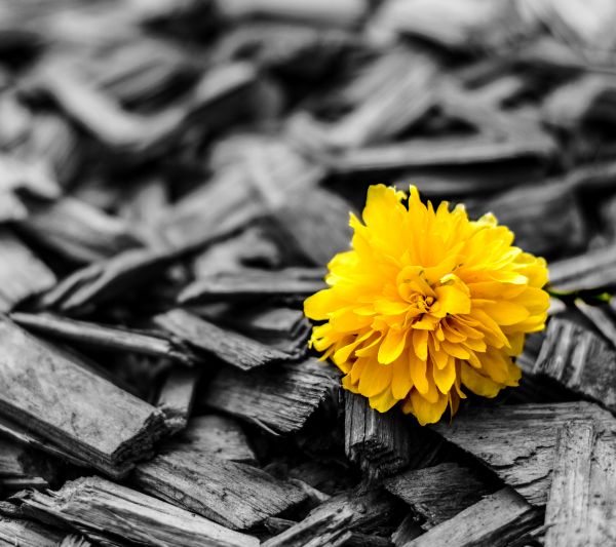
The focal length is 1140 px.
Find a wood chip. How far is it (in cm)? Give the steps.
Location: (128, 516)
Edges: (22, 496), (258, 543)
Apparent size = √((258 - 22)² + (543 - 496)²) = 241 px
True size ≈ 4.6 cm
Distance = focal length · true size / apparent size = 1140 · 4.6 / 241 = 21.8 cm
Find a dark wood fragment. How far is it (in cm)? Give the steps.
Location: (105, 337)
Edges: (10, 316), (195, 357)
Apparent size = √((195 - 10)² + (357 - 316)²) = 189 px
True size ≈ 4.1 cm
Distance = focal length · true size / apparent size = 1140 · 4.1 / 189 = 24.7 cm
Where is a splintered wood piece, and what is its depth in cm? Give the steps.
Location: (444, 153)
Edges: (331, 161), (554, 145)
Apparent size = √((554 - 331)² + (161 - 145)²) = 224 px
True size ≈ 5.8 cm
Distance = focal length · true size / apparent size = 1140 · 5.8 / 224 = 29.5 cm
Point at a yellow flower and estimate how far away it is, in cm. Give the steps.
Location: (427, 306)
Edges: (314, 328), (546, 281)
Apparent size = √((546 - 314)² + (328 - 281)²) = 237 px
True size ≈ 4.5 cm
Distance = focal length · true size / apparent size = 1140 · 4.5 / 237 = 21.6 cm
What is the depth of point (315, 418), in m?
0.23
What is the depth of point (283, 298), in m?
0.25
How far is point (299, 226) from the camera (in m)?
0.28
